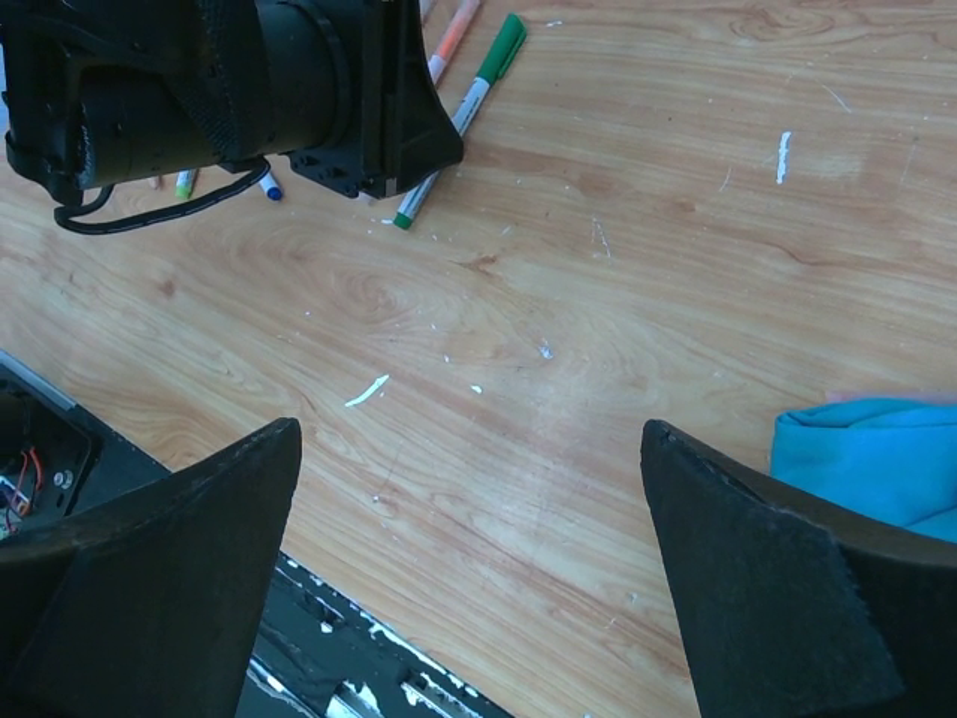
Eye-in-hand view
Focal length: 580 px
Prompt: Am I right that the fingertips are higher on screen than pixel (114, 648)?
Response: Yes

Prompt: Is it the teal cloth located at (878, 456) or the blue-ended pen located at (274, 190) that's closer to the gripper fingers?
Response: The teal cloth

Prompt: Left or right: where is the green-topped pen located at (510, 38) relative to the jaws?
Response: Right

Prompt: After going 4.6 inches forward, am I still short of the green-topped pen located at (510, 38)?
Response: Yes

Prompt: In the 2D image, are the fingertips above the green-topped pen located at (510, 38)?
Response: No

